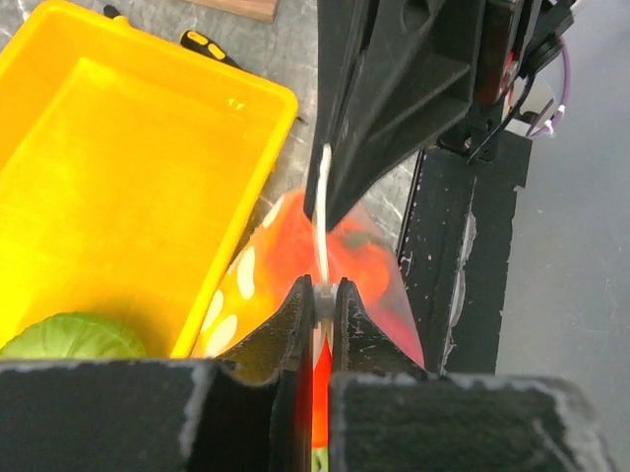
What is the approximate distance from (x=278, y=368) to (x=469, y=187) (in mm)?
428

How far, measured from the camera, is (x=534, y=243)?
44.6 cm

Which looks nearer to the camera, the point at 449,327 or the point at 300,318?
the point at 300,318

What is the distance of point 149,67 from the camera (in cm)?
43.0

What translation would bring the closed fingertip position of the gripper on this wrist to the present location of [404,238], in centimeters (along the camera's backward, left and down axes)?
(-29.2, -8.8, -1.6)

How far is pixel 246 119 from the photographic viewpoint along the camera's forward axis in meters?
0.45

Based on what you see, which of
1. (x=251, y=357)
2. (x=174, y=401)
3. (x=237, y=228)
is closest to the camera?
(x=174, y=401)

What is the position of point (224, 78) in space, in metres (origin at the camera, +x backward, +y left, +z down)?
(-0.405, 0.083, -0.148)

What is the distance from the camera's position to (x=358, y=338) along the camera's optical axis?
3.57 inches

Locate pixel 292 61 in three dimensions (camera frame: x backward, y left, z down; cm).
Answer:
(-48.4, 2.4, -19.7)

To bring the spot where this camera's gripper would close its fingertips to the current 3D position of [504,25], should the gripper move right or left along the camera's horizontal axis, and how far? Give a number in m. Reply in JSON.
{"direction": "right", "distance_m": 0.057}

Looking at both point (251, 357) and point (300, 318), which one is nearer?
point (251, 357)

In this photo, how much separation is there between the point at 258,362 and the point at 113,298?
0.35 m

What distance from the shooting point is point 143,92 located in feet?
1.48

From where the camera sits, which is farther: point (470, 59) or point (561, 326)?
point (561, 326)

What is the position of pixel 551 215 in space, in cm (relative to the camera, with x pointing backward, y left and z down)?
(-45.9, -26.8, -2.3)

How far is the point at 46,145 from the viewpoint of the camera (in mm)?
423

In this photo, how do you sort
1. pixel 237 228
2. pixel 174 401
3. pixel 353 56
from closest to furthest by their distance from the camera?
1. pixel 174 401
2. pixel 353 56
3. pixel 237 228

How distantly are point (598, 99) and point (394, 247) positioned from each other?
0.35 metres

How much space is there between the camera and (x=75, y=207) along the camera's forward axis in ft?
1.34

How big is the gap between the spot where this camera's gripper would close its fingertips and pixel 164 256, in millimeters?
294

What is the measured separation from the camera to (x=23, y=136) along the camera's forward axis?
0.42m

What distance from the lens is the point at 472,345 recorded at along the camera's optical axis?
407mm

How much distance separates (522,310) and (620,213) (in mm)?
184

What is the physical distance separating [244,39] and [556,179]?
1.287ft

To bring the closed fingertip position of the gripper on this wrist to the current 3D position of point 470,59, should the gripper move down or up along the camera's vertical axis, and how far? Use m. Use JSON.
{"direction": "up", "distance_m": 0.080}
